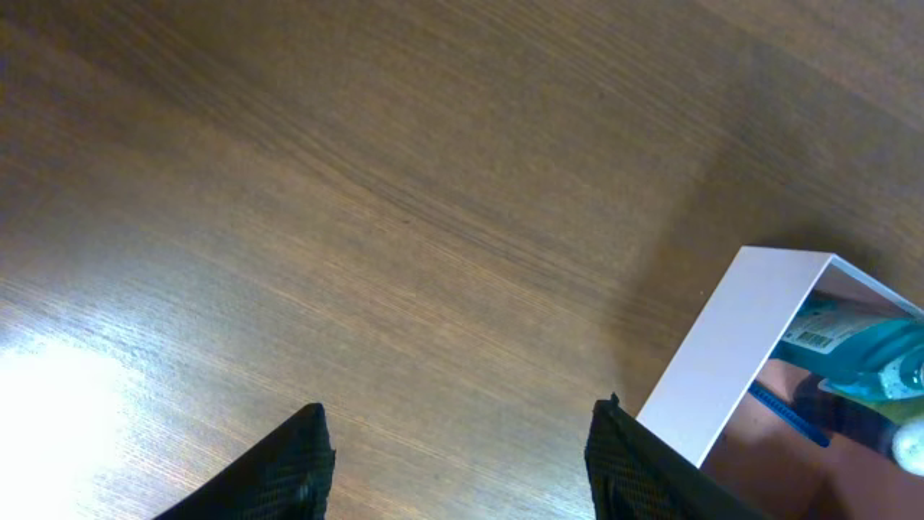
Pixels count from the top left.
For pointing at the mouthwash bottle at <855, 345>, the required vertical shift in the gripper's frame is down.
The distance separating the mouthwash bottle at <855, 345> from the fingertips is 33.4 cm.
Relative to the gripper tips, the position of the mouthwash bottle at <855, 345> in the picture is higher.
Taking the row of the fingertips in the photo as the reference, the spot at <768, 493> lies below it.
